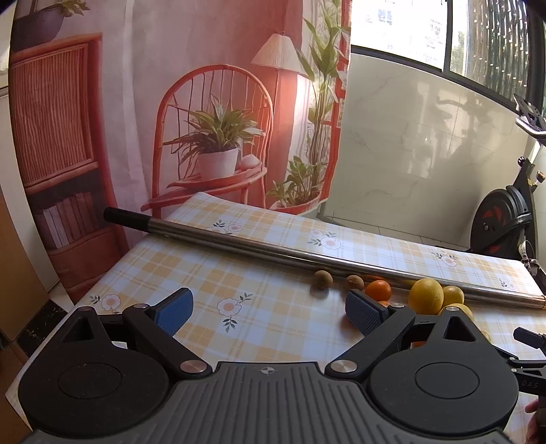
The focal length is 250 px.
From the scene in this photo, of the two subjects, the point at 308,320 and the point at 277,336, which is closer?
the point at 277,336

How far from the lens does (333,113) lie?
1.028 m

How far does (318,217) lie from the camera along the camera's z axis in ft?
4.589

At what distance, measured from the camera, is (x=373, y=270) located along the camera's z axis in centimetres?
36.1

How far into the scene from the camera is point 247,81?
0.649 meters

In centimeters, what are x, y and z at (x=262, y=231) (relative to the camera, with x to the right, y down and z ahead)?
(-1.0, 0.0, 47.7)

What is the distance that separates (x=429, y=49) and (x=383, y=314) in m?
1.640

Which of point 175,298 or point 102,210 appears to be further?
point 102,210

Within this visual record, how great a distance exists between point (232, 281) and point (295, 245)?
5.52 inches

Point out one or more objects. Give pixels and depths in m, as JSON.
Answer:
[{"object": "counter", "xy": [259, 307], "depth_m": 0.324}]

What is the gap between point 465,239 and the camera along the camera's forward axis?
1.334 meters

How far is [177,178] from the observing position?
0.643m

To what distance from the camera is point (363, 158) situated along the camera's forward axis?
4.254 ft

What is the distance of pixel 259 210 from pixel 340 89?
31.97 inches

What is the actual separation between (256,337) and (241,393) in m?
0.250

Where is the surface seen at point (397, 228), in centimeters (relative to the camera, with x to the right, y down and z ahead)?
(80.3, -1.7, 145.2)

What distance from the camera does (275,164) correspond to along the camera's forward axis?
2.985ft

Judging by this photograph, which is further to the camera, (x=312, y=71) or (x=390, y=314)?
(x=312, y=71)
